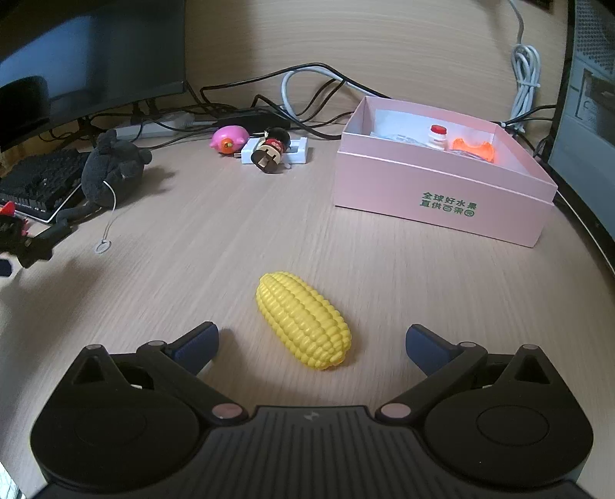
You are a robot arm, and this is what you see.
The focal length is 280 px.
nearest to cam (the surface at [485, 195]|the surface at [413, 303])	the surface at [413, 303]
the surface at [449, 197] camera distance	210 millimeters
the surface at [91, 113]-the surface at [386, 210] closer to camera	the surface at [386, 210]
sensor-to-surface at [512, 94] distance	320 millimeters
